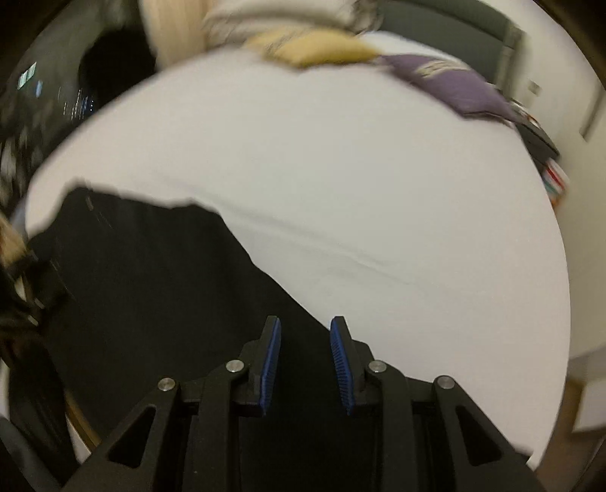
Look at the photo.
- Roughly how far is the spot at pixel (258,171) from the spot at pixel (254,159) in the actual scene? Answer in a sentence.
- In the real scene, the spot at pixel (258,171) and the spot at pixel (254,159) are separated by 0.029 meters, point to point.
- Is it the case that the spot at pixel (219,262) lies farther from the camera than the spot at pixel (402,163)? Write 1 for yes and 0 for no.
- 0
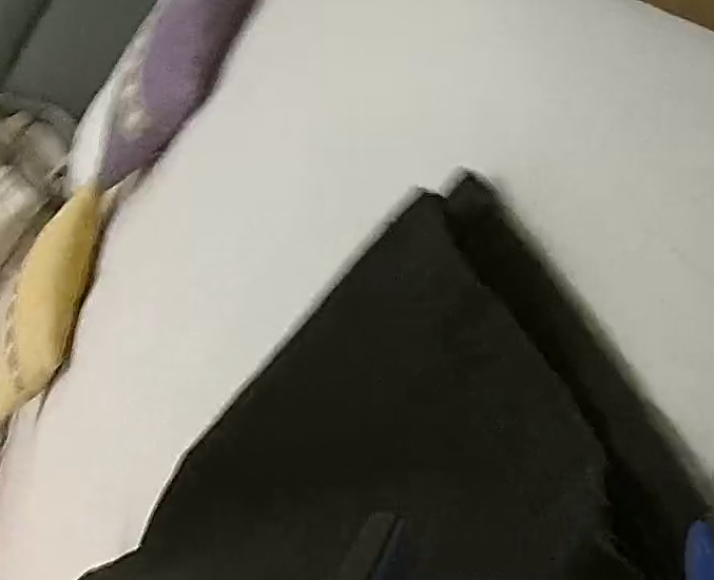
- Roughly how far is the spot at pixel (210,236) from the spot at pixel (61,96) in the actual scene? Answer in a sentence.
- In the real scene, the spot at pixel (210,236) and the spot at pixel (61,96) are separated by 1.448 meters, point to point.
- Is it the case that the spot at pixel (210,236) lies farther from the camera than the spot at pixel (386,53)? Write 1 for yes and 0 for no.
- 1
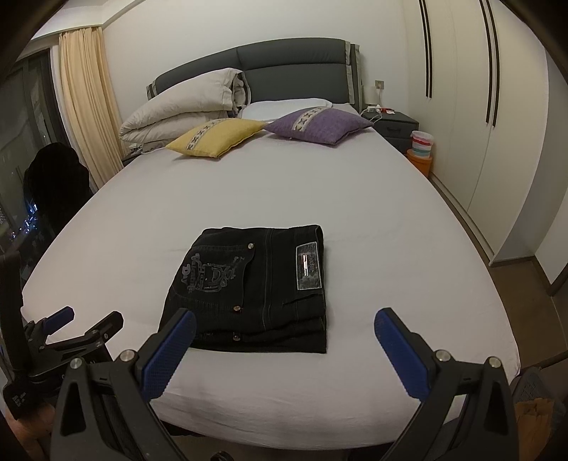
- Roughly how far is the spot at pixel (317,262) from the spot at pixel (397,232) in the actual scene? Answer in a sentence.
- In the real scene, the spot at pixel (317,262) and the spot at pixel (397,232) are separated by 0.213 meters, point to point.
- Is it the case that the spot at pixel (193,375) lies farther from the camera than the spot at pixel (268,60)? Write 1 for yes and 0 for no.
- 0
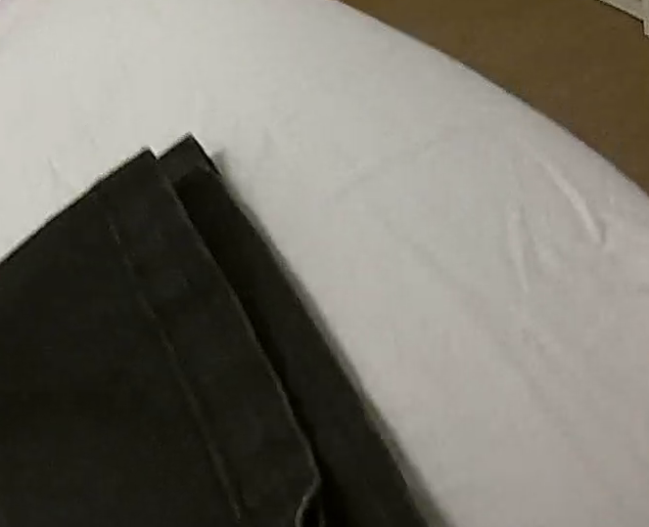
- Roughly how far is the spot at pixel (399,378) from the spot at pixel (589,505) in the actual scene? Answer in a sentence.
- In the real scene, the spot at pixel (399,378) and the spot at pixel (589,505) are separated by 0.061 meters, point to point.
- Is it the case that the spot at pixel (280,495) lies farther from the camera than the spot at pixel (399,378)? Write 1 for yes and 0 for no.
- 0
